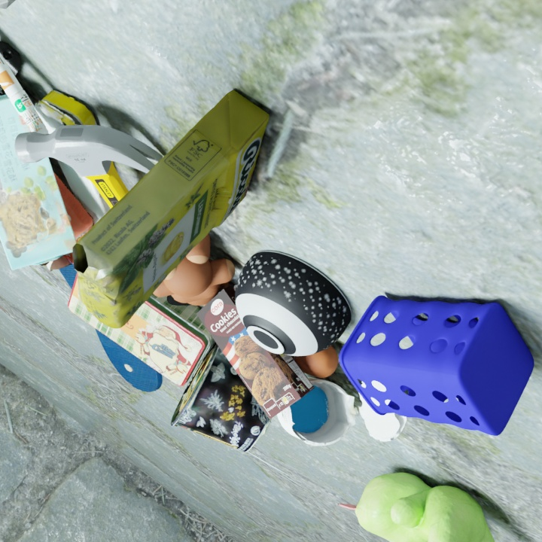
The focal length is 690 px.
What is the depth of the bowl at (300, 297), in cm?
69.2
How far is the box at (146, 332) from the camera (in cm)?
94.0
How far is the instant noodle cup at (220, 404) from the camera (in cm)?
94.9
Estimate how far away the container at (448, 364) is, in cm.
56.6
